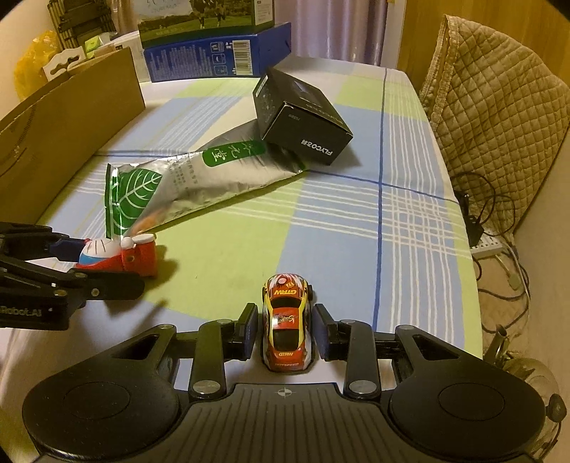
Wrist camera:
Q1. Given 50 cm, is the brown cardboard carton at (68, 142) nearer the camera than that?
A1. Yep

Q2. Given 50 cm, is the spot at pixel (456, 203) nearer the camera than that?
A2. Yep

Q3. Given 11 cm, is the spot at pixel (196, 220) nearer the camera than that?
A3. Nope

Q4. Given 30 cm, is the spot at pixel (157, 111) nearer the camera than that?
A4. Nope

